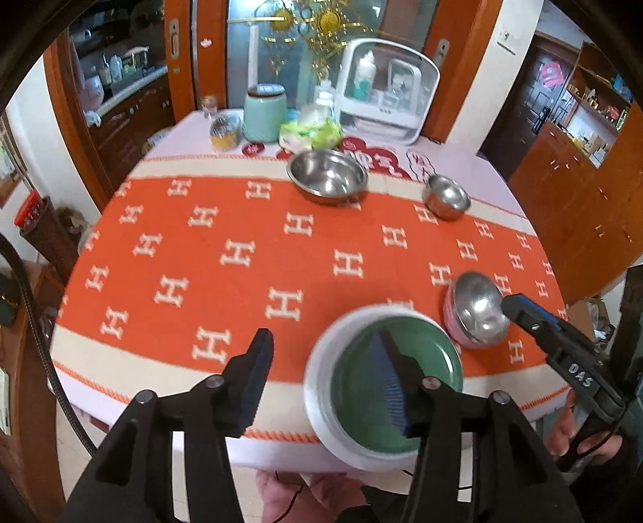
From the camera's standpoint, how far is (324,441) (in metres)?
0.23

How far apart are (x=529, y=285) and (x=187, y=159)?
87.1 centimetres

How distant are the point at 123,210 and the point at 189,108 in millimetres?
536

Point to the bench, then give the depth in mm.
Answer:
(193, 133), 549 mm

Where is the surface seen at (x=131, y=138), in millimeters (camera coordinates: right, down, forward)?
(-1189, -849, 1046)

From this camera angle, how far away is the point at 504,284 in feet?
1.38

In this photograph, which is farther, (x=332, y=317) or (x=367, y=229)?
(x=367, y=229)

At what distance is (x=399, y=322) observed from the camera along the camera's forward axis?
0.30 meters

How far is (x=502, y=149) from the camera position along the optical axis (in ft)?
7.22

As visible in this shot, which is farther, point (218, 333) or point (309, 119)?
point (309, 119)

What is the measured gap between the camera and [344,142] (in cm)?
59.5

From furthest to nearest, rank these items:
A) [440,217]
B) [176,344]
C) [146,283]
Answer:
1. [440,217]
2. [146,283]
3. [176,344]

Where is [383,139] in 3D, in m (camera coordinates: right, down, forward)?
(0.185, -0.388, 0.631)

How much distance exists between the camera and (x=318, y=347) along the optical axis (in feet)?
0.97

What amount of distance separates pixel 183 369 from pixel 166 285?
0.428 ft

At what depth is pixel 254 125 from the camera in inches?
19.46

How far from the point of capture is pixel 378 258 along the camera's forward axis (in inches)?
15.82

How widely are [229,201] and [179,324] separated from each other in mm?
241
